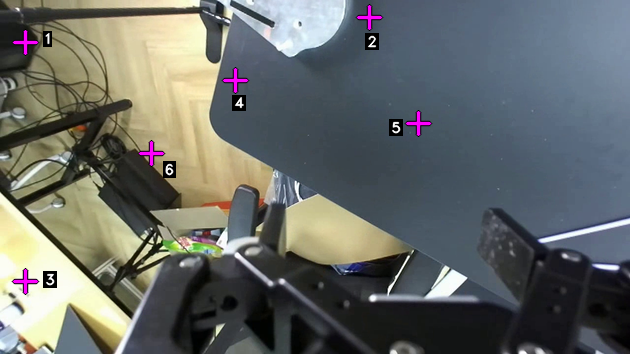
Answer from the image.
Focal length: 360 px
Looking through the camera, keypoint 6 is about 6.9 ft away.
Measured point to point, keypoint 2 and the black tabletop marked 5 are 0.7 ft apart.
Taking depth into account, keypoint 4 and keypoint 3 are 4.8 ft apart.
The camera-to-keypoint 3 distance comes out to 5.1 ft.
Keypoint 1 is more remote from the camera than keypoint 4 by 4.1 ft.
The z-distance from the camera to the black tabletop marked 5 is 2.2 ft.
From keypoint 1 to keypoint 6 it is 3.0 ft.
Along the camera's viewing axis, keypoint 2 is 2.0 ft out.
